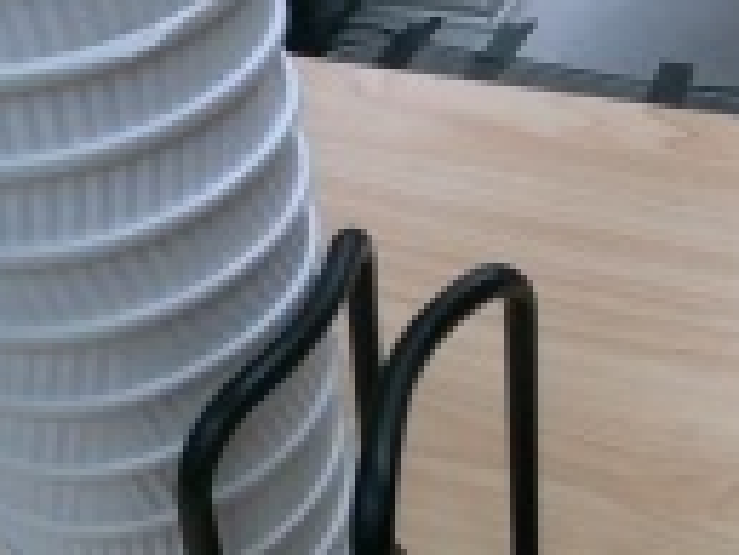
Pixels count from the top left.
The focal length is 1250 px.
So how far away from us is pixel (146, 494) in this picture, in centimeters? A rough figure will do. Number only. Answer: 22
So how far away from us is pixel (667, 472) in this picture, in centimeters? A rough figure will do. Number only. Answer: 35
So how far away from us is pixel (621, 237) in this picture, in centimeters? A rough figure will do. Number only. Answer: 43
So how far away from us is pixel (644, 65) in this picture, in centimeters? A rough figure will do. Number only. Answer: 175
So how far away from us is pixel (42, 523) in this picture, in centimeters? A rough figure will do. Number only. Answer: 23
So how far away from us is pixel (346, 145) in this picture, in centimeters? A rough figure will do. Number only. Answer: 49
